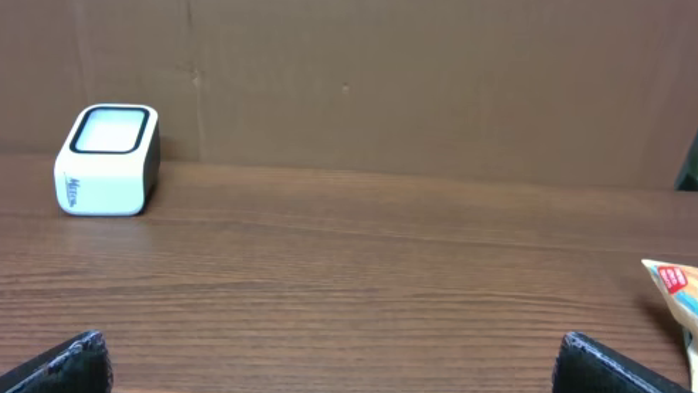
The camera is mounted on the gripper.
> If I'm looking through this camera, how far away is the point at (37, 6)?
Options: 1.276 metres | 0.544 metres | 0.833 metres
0.544 metres
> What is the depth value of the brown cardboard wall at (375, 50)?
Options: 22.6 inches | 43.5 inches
22.6 inches
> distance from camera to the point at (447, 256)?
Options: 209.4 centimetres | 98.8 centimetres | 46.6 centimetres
46.6 centimetres
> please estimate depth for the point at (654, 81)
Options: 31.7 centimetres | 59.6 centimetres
59.6 centimetres
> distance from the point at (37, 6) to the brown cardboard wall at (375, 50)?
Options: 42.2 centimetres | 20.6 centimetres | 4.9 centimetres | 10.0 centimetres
42.2 centimetres
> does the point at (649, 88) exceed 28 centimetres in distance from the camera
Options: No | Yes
Yes
